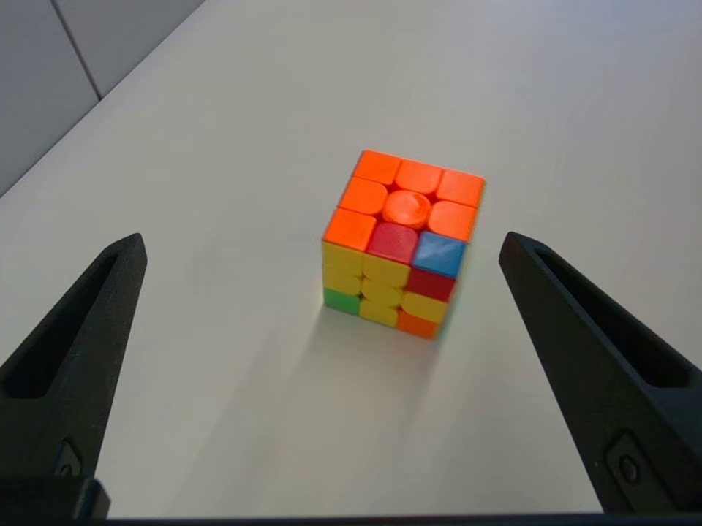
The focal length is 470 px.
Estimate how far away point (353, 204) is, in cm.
20.1
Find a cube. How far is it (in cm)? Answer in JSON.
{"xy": [403, 242], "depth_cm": 18.9}
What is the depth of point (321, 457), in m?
0.20
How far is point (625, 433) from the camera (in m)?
0.08
